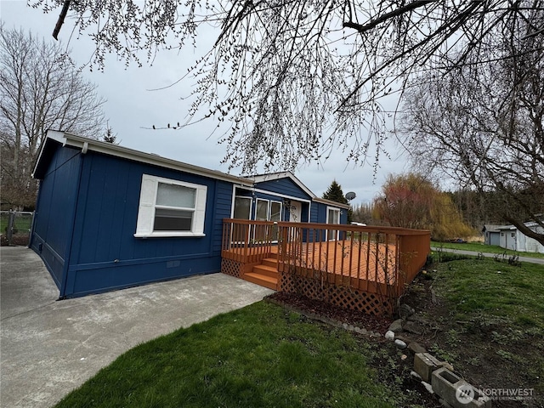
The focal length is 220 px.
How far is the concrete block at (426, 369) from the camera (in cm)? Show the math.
Endpoints: (415, 354), (435, 370)
True size ~ 26.5 cm
Size in the image = sqrt((435 - 415)**2 + (370 - 354)**2) = 26 px
Distance = focal length * true size / size in the image = 220 * 26.5 / 26 = 224.2 cm
